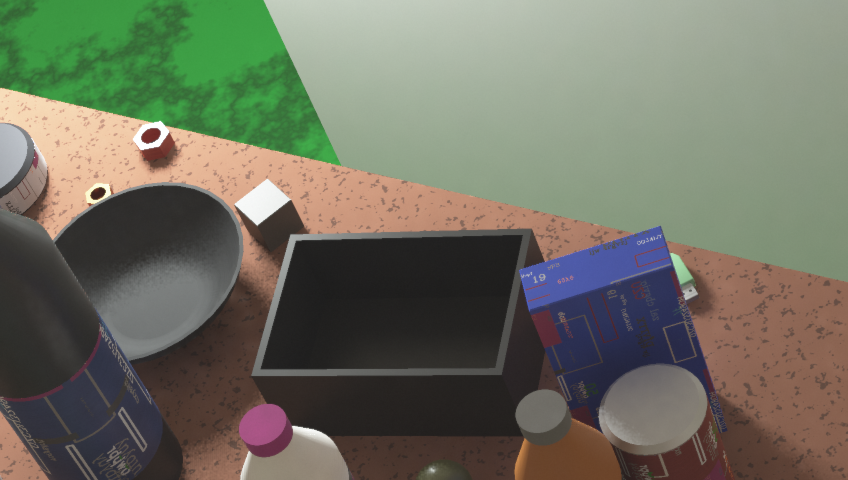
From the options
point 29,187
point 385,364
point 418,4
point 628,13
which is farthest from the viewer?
point 418,4

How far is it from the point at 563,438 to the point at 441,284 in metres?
0.320

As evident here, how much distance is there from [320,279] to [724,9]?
0.461 m

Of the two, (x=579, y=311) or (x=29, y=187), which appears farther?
(x=29, y=187)

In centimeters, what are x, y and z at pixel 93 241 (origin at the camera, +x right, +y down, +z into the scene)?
(-24.4, 0.1, 183.6)

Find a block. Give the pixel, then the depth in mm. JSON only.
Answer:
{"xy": [269, 215], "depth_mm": 1791}

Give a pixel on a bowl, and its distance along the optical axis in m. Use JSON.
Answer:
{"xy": [155, 263], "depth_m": 1.832}

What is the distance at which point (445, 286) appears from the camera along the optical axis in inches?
67.91

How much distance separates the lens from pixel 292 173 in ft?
6.090

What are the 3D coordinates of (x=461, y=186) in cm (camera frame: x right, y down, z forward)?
(3.7, -5.2, 242.5)

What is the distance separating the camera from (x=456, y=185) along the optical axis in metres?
2.428

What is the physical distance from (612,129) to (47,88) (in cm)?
129.2

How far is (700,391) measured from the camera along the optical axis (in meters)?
1.479

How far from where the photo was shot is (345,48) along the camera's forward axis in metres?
2.324

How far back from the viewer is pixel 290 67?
10.542ft

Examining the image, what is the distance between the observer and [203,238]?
1820 mm

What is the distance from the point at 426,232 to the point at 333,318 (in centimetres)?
11.1

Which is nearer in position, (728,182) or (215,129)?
(728,182)

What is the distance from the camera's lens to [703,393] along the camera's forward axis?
4.852ft
